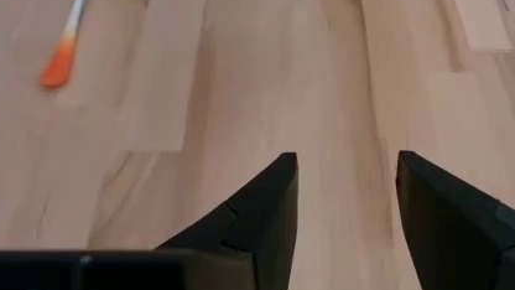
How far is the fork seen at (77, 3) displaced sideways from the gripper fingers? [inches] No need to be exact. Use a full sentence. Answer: The lateral move that lines the hand up with the fork seen at (77, 3) is 8 inches left.
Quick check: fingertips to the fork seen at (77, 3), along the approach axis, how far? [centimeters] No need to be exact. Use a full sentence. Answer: Along the gripper's pointing direction, the fork seen at (77, 3) lies ahead of the fingertips by 23 centimeters.
